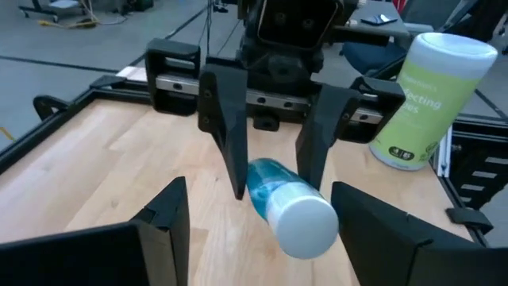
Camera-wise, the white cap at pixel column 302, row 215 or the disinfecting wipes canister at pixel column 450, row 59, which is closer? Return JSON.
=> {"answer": "white cap"}
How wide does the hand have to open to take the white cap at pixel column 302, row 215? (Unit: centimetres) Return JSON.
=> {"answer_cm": 2.2}
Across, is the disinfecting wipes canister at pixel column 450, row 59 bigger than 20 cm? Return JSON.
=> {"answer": false}
